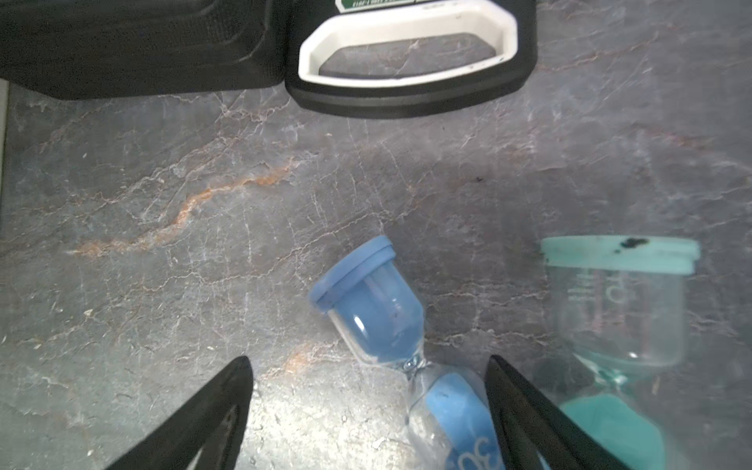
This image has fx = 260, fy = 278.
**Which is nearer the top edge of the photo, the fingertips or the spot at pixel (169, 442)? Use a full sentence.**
The fingertips are nearer the top of the photo than the spot at pixel (169, 442).

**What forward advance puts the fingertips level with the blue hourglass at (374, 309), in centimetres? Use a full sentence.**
Measured along the approach axis, the fingertips are short of the blue hourglass at (374, 309) by 1.9 cm.

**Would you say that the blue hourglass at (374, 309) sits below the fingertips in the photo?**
No.

